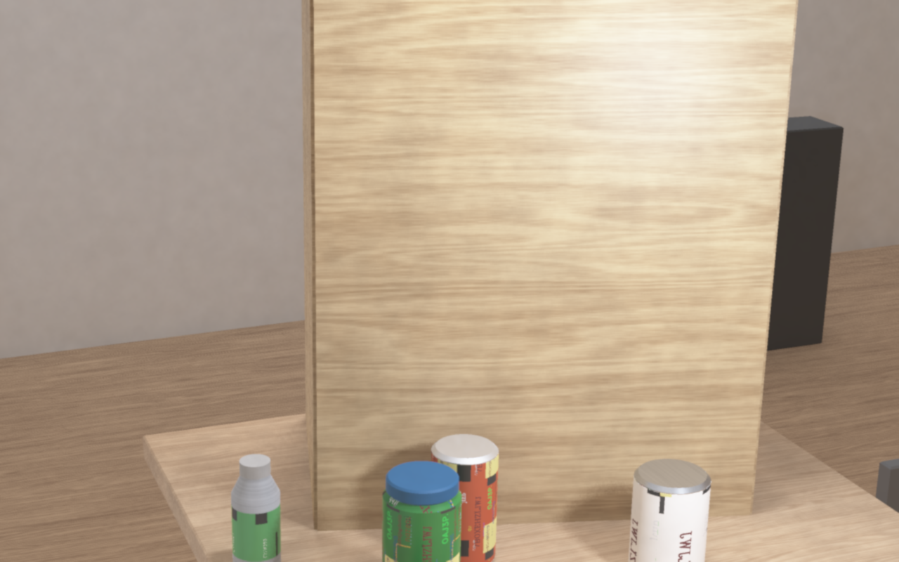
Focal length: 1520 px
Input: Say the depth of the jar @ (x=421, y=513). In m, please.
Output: 1.38
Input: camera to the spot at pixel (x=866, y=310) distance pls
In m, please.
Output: 4.48
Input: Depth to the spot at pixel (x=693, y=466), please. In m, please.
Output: 1.49
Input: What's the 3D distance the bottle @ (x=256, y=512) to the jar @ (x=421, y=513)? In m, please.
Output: 0.18
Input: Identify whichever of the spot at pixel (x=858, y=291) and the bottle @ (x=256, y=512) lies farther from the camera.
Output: spot at pixel (x=858, y=291)
